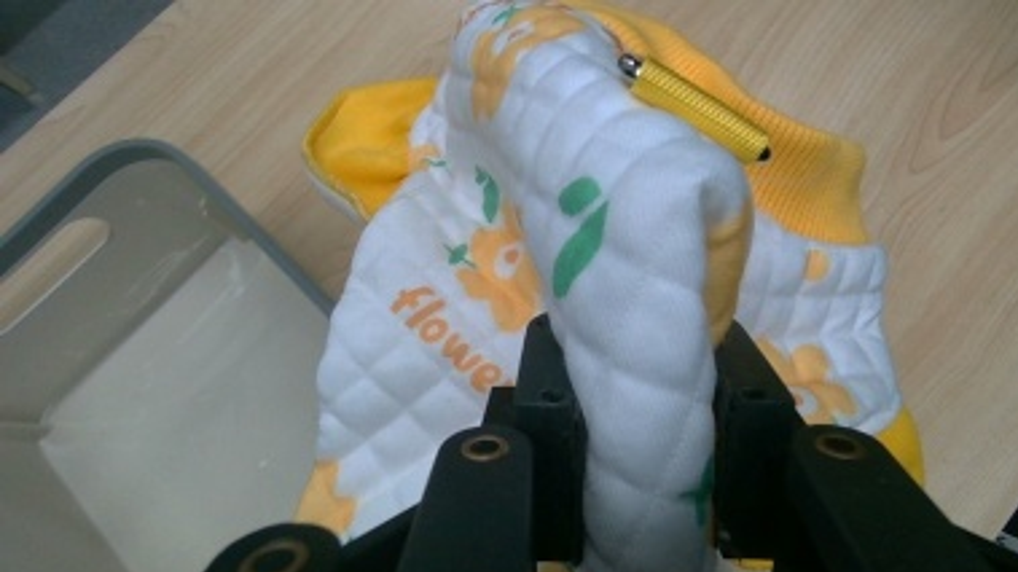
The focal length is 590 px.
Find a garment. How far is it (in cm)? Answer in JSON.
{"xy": [611, 256], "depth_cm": 7.5}
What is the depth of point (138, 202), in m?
0.296
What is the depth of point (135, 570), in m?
0.307
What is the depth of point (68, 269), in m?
0.304
